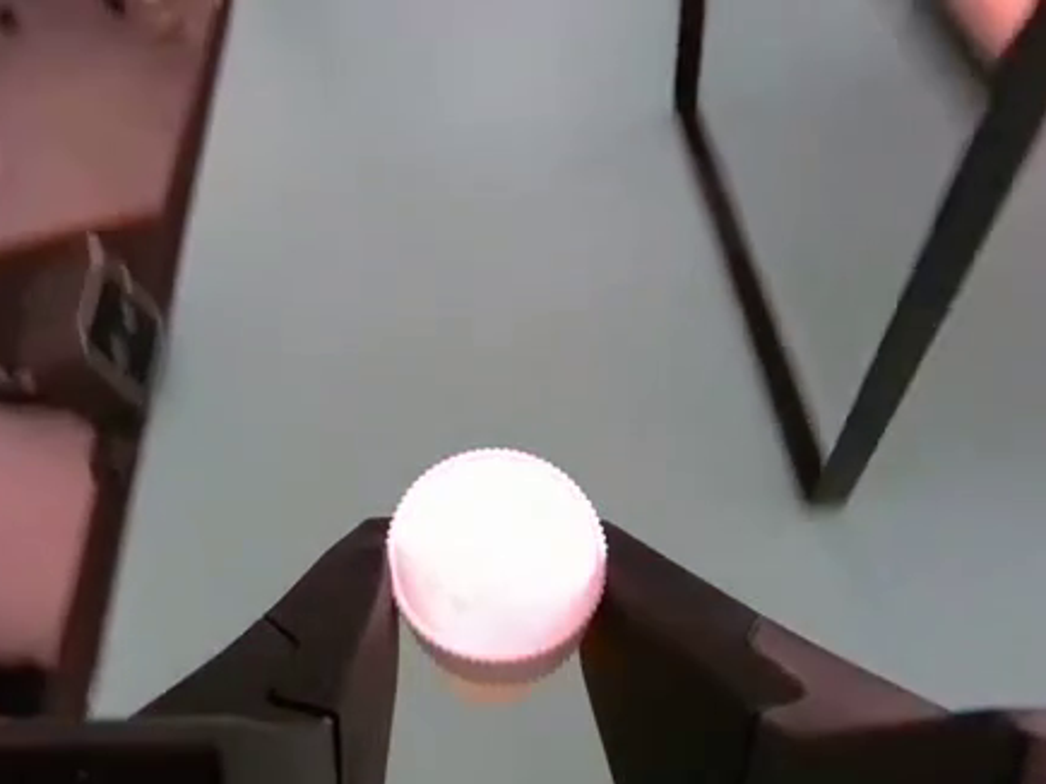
Edge to edge, the white-capped bottle spans 2.6cm.
The white-capped bottle has a depth from the camera of 9.1cm.
